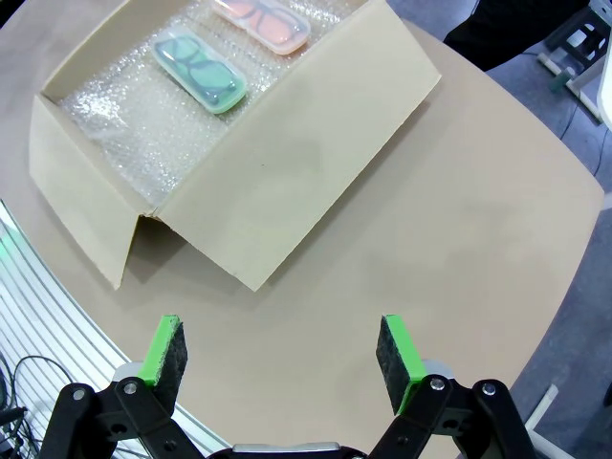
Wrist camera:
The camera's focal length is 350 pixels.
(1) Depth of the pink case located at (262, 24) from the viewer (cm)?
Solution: 39.4
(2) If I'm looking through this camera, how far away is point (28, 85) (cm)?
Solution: 42.7
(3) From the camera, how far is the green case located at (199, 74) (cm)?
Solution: 38.5
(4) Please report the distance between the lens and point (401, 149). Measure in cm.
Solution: 39.8
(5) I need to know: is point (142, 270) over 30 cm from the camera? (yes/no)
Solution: Yes
